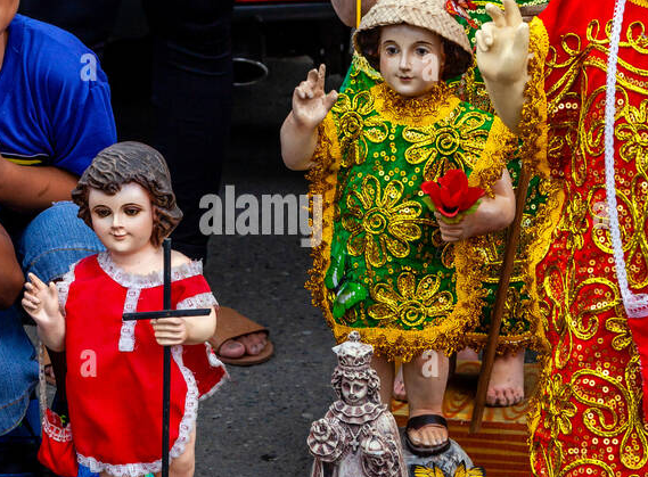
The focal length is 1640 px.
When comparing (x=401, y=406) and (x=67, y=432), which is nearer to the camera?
(x=67, y=432)

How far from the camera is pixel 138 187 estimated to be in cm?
243

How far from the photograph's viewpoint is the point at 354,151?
112 inches

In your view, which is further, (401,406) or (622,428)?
(401,406)

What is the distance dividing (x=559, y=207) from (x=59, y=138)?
0.93 m

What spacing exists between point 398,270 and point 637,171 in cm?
58

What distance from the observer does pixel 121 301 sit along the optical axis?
244 cm

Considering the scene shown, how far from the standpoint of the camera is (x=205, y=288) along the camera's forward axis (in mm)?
2510

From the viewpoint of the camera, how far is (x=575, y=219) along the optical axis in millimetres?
2476

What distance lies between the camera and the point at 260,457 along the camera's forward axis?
3.24 meters

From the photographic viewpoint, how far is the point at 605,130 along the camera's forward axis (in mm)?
2414

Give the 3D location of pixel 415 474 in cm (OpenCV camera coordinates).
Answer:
(15, 40, 280)

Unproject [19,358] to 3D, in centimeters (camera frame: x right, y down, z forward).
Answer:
(-55, 22, 294)

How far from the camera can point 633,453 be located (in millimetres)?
2447

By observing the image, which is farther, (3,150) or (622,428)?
(3,150)

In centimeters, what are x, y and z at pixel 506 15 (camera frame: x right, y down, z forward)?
(27, -33, 244)

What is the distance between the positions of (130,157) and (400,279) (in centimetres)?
62

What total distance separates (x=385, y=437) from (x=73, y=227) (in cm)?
67

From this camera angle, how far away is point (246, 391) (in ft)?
11.7

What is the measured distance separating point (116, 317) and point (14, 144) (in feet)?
1.98

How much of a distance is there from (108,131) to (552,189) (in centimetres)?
84
